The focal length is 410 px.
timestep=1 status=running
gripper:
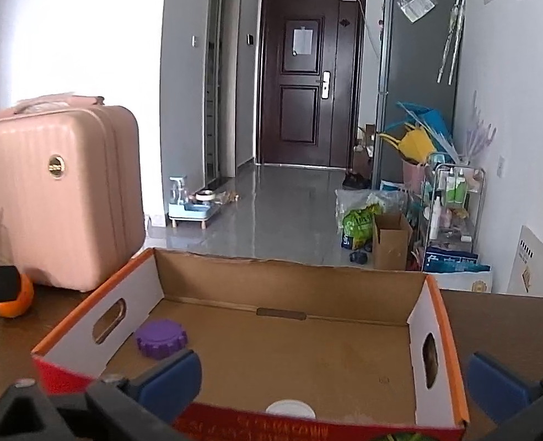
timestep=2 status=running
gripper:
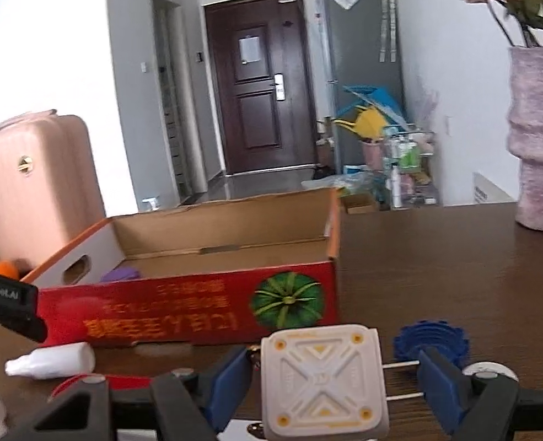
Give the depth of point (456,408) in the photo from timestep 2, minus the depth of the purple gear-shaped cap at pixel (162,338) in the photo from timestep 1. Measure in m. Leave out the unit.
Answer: -0.31
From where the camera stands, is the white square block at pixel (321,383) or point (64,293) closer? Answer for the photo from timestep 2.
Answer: white square block at pixel (321,383)
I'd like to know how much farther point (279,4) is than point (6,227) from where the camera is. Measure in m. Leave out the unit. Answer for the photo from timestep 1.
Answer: 3.76
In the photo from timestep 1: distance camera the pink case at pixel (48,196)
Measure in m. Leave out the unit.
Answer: 0.45
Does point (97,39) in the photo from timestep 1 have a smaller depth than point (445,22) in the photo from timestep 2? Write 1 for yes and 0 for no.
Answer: 0
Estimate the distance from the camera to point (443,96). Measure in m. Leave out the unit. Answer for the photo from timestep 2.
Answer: 1.72
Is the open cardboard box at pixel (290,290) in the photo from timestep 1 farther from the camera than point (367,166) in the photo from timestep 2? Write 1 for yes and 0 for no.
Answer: 0
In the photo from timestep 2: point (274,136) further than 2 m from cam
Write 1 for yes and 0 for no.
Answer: 1
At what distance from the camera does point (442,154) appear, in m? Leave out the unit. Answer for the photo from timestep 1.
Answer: 2.07
